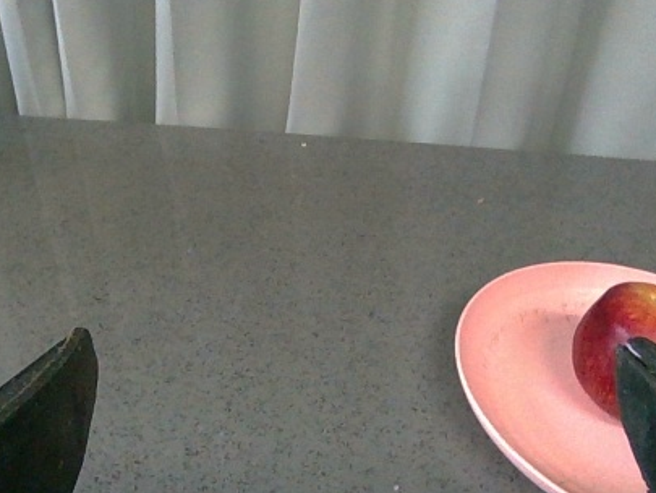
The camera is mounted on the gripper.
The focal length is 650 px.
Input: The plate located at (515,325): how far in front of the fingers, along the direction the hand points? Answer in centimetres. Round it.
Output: 28 cm ahead.
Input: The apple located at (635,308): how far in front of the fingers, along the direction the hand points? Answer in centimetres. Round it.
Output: 22 cm ahead.
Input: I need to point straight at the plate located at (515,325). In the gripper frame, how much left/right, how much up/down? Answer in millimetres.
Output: Go 151 mm to the right and 222 mm down.
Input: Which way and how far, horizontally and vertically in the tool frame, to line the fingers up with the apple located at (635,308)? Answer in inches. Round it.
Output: The alignment correction needed for the apple located at (635,308) in the gripper's own frame is 8 in to the right and 6 in down.
